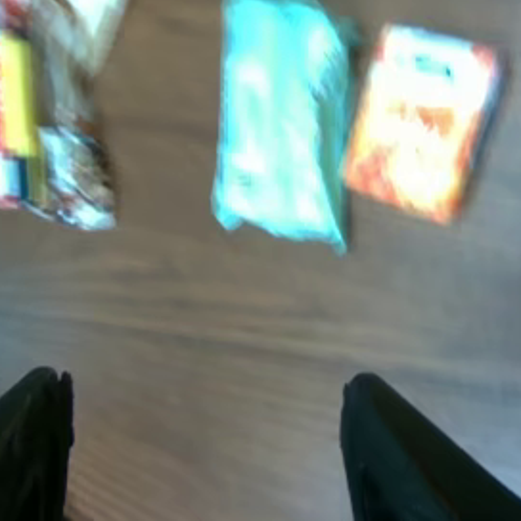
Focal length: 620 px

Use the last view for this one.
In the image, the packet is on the right.
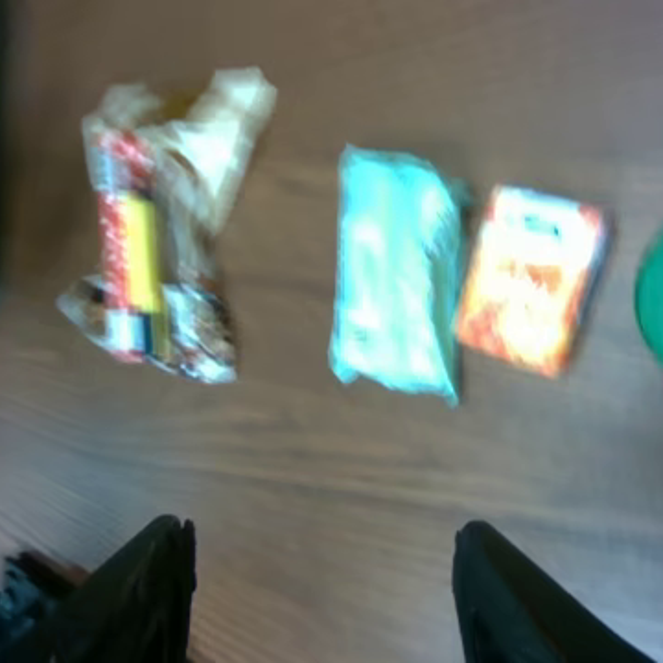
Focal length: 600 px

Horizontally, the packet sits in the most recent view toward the right.
